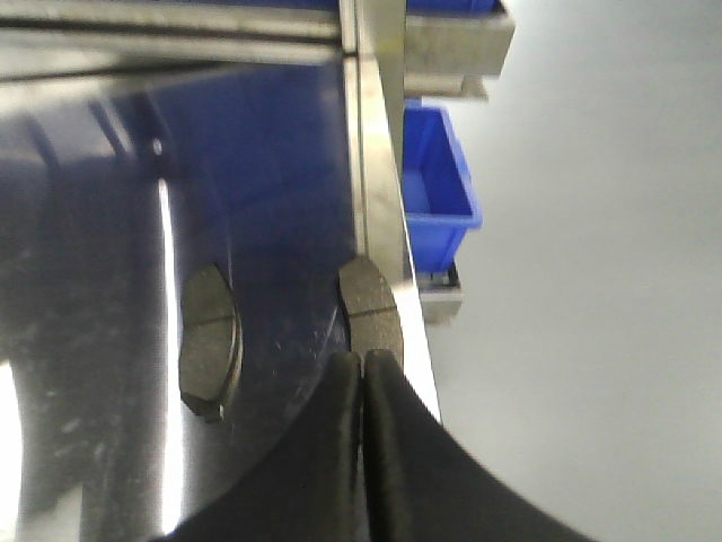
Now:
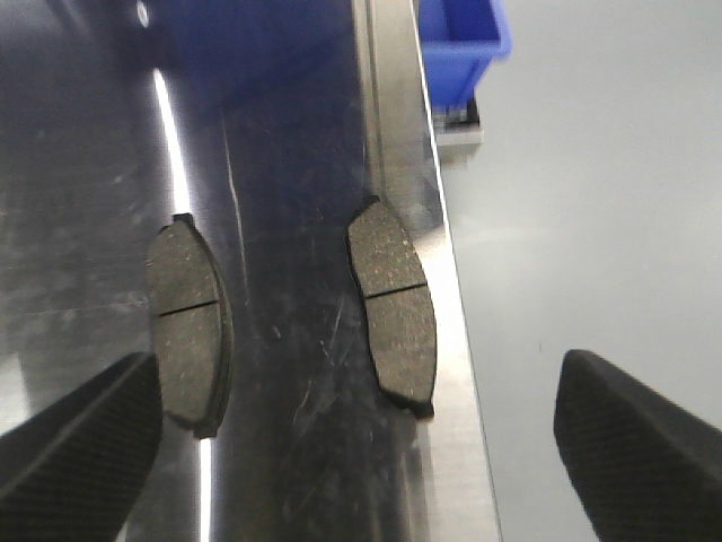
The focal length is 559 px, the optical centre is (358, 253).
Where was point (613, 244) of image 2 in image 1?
[596, 408]
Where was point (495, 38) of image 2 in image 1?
[469, 214]
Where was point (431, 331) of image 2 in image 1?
[399, 339]
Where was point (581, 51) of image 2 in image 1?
[549, 239]
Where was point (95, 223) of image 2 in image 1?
[143, 269]
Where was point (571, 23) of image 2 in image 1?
[538, 217]
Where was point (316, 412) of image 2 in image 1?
[305, 403]
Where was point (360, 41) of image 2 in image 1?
[352, 161]
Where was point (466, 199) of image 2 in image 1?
[453, 361]
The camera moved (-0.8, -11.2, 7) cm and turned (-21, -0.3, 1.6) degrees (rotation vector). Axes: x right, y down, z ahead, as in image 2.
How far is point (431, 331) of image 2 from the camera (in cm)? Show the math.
Match in image 1: (399, 339)
Lens distortion: small
Corrected for the turn = (399, 339) rotated by (21, 0.3, -1.6) degrees = (402, 130)
Shift in y = 130 - 331 = -201 px
Pixels from centre = 130 - 253 = -123 px
Depth = (focal length × move down - pixels from centre × move ahead) / shift = (559 × (-11.2) - (-123) × 7) / (-201) = (-6260.8 - (-861)) / (-201) = -5399.8 / (-201) = 26.9 cm
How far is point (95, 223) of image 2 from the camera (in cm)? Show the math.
Match in image 1: (143, 269)
Lens distortion: small
Corrected for the turn = (143, 269) rotated by (21, 0.3, -1.6) degrees = (132, 63)
Shift in y = 63 - 223 = -160 px
Pixels from centre = 63 - 253 = -190 px
Depth = (focal length × move down - pixels from centre × move ahead) / shift = (559 × (-11.2) - (-190) × 7) / (-160) = (-6260.8 - (-1330)) / (-160) = -4930.8 / (-160) = 30.8 cm
